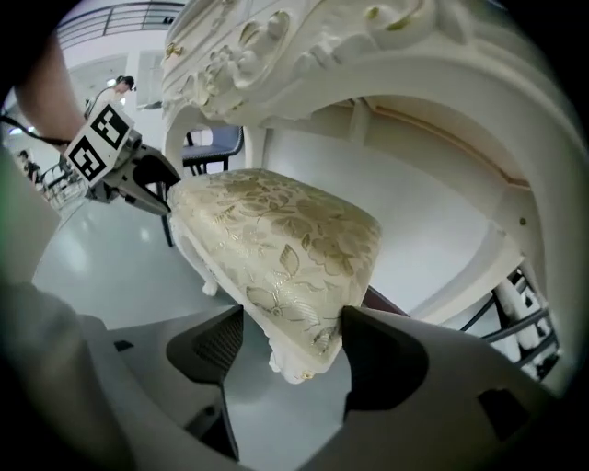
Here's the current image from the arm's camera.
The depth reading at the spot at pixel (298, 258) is 98 mm.
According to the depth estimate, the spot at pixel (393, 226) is 389 mm from the camera.
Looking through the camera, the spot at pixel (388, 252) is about 425 mm away.
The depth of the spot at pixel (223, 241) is 102 mm.
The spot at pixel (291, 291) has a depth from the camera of 83 mm.
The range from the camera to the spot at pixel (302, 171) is 524 mm.
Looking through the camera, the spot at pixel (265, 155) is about 610 mm away.
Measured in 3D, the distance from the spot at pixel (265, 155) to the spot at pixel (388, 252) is 673 mm.
